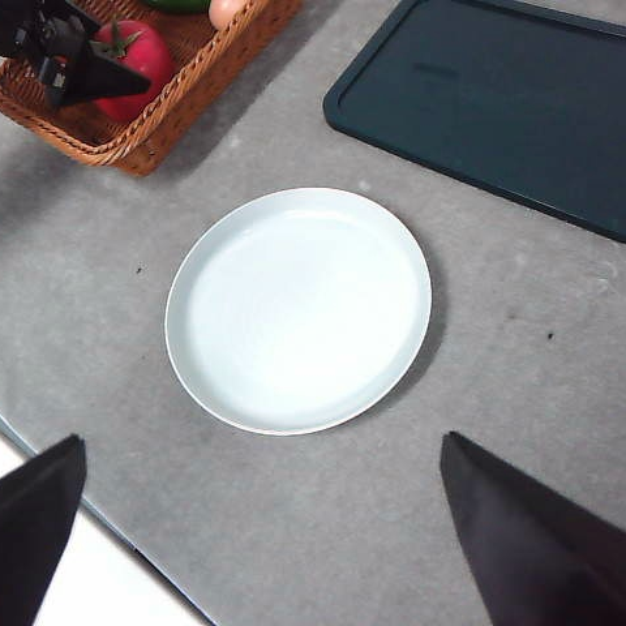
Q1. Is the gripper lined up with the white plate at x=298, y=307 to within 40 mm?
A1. no

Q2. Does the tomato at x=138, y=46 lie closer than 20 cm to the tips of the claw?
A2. no

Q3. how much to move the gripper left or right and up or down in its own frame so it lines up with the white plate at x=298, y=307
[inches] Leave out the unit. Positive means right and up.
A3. (0.9, -2.9)

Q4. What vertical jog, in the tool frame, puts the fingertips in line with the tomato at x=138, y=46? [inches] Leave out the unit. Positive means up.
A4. 3.9

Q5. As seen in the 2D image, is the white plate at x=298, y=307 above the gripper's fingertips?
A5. yes

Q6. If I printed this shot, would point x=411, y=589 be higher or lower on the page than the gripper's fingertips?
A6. lower

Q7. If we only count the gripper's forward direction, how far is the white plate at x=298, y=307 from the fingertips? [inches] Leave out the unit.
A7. 11.1

